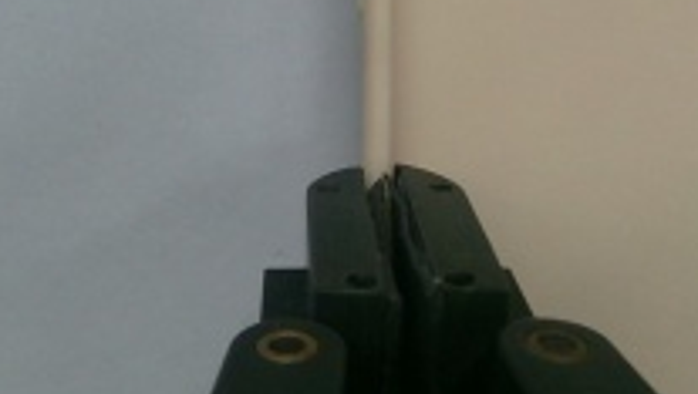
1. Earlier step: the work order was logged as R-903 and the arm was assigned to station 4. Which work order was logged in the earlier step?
The work order logged was R-903.
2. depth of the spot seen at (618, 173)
Close to 11.3 cm.
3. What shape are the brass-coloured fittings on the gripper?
Round rings
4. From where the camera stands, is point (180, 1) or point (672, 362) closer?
Point (672, 362) is closer to the camera.
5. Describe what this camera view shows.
A dark two-jawed gripper reaches up from the bottom of the view, with its jaws close together. A thin, pale upright strip runs from the top edge down to the jaw tips. The background is plain, bluish grey on the left and beige on the right.
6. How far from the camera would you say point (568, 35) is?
Estimated at 11.8 cm.
